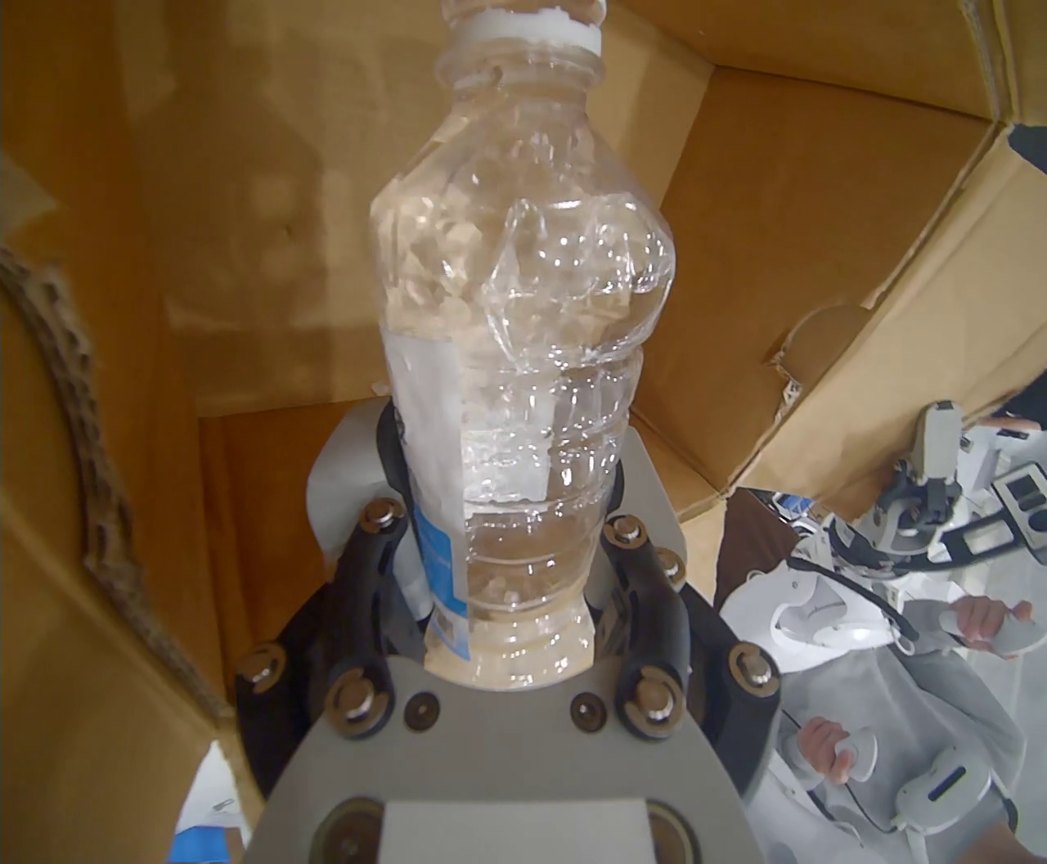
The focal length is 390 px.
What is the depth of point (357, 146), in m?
0.167
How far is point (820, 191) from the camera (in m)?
0.183
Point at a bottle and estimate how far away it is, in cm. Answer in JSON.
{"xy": [514, 287], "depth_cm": 6.7}
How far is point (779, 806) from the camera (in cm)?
45.4
